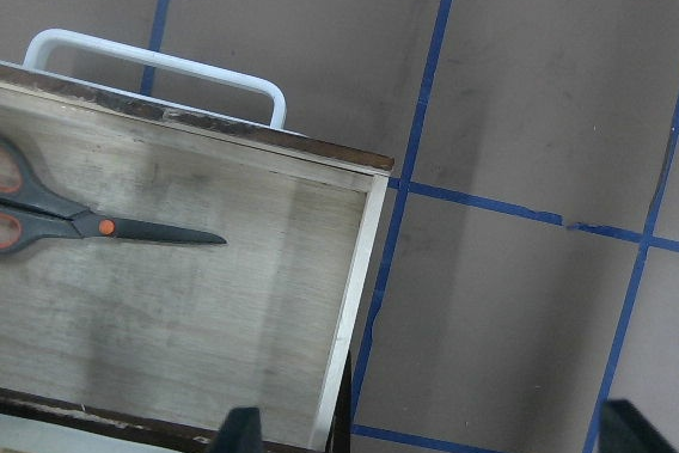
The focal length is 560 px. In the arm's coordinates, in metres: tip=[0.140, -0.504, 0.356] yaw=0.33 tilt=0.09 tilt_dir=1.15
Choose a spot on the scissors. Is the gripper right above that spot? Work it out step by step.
Scissors: at (36, 214)
Going straight down, the gripper lands at: (377, 262)
Gap right in the image ≈ -0.235 m
Gap up in the image ≈ 0.055 m
Image right, in the arm's axes = (cos(yaw), sin(yaw)) = (cos(0.33), sin(0.33)) = (0.946, 0.324)
Image up, in the arm's axes = (-sin(yaw), cos(yaw)) = (-0.324, 0.946)
Move = gap right × image right + gap up × image up = -0.235 × (0.946, 0.324) + 0.055 × (-0.324, 0.946) = (-0.240, -0.024) m
Target = tip + move = (0.140, -0.504) + (-0.240, -0.024) = (-0.100, -0.528) m
Length of the move = √((-0.240)² + (-0.024)²) = 0.241 m
Lined up (within 0.02 m)? 0.241 ≥ 0.02, so no
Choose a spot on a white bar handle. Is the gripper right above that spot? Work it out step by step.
White bar handle: at (49, 38)
Going straight down, the gripper lands at: (377, 262)
Gap right in the image ≈ -0.209 m
Gap up in the image ≈ 0.167 m
Image right, in the arm's axes = (cos(yaw), sin(yaw)) = (cos(0.33), sin(0.33)) = (0.946, 0.324)
Image up, in the arm's axes = (-sin(yaw), cos(yaw)) = (-0.324, 0.946)
Move = gap right × image right + gap up × image up = -0.209 × (0.946, 0.324) + 0.167 × (-0.324, 0.946) = (-0.252, 0.090) m
Target = tip + move = (0.140, -0.504) + (-0.252, 0.090) = (-0.112, -0.414) m
Length of the move = √((-0.252)² + 0.090²) = 0.268 m
Lined up (within 0.02 m)? 0.268 ≥ 0.02, so no
